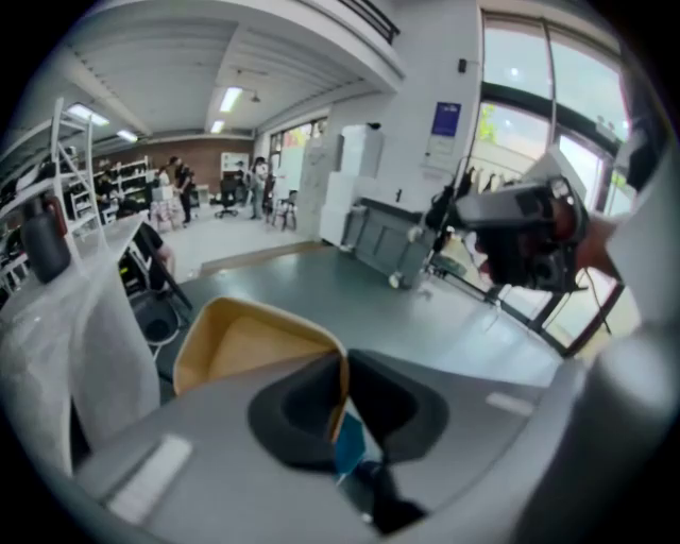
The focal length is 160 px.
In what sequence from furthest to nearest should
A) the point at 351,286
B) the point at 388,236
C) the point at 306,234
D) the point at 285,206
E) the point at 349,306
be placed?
the point at 285,206
the point at 306,234
the point at 388,236
the point at 351,286
the point at 349,306

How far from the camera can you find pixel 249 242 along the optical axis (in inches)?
97.84

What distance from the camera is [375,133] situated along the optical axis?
1673 mm

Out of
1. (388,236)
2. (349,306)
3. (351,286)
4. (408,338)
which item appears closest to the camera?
(408,338)

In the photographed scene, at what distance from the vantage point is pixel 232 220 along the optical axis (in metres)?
3.401

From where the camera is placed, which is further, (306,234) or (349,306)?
(306,234)

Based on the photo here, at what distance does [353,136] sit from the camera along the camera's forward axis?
1.755 metres

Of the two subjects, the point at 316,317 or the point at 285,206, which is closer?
the point at 316,317

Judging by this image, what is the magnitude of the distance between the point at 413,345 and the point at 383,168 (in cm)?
220.8

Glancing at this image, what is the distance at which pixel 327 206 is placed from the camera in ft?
7.363

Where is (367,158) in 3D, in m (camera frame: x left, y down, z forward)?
(-0.337, -1.517, 1.836)

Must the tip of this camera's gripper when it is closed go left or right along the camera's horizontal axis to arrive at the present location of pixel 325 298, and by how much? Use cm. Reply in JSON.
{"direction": "left", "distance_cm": 13.7}

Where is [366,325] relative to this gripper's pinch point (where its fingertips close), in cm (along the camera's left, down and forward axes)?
(-16.7, 32.1, 99.6)

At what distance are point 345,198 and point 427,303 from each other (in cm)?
158.5

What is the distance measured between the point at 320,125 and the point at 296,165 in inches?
48.55

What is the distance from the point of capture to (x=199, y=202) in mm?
4160

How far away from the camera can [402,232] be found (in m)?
1.605

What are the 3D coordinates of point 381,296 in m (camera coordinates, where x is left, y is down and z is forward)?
(-0.372, 0.217, 1.439)

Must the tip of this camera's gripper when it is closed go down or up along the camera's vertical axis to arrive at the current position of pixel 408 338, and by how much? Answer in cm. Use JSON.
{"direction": "down", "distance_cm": 41.5}

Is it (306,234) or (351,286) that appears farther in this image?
(306,234)

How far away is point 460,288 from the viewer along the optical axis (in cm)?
187.1

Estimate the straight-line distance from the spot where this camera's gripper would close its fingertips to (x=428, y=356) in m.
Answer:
1.134

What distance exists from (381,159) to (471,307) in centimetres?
224.0

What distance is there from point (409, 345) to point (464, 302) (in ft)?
3.863

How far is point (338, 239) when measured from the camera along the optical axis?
222.9cm

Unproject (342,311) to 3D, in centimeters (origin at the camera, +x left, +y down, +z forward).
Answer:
(-0.8, 29.0, 118.4)

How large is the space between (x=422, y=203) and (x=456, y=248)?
32.91 inches
